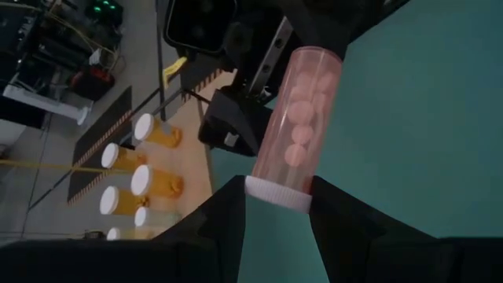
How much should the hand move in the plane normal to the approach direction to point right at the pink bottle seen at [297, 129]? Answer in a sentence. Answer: In the wrist camera view, aligning the jaws with the pink bottle seen at [297, 129] takes a move of 0.2 inches to the right and 1.1 inches up.
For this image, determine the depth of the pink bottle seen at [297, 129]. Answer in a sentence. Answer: In this image, the depth of the pink bottle seen at [297, 129] is roughly 3.7 inches.
